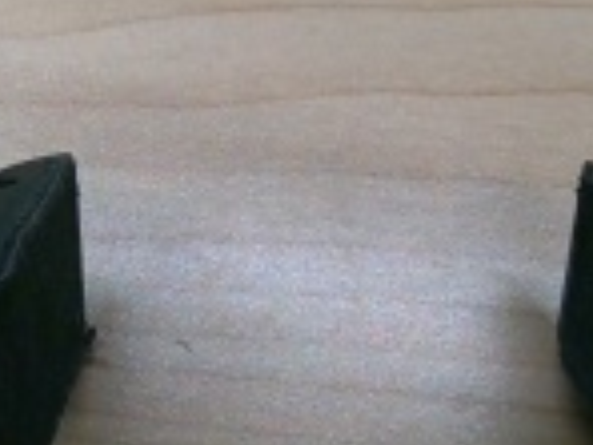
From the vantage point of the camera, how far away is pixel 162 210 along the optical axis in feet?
0.372

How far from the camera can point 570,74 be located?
127 mm

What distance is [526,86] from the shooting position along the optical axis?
0.125 metres

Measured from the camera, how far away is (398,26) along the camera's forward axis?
0.425 ft

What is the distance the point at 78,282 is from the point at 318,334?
3.0 cm

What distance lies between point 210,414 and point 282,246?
0.023 meters

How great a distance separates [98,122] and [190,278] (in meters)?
0.027

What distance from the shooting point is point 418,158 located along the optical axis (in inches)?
4.69

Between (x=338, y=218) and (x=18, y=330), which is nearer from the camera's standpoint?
(x=18, y=330)

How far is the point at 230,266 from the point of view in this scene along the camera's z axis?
110mm

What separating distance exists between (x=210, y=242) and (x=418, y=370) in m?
0.030

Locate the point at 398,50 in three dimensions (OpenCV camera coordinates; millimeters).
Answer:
(15, -25, 127)

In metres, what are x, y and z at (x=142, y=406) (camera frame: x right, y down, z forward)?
(-0.018, 0.021, 0.101)

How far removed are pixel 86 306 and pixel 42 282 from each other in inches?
1.07

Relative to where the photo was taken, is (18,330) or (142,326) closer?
(18,330)

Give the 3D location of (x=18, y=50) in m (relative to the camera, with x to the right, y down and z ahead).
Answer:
(-0.041, -0.025, 0.124)

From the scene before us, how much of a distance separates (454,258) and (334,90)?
0.098ft

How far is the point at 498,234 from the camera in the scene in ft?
0.375

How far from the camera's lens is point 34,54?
0.407 feet

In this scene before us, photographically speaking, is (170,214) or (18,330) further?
(170,214)

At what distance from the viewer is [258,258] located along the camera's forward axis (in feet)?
0.364
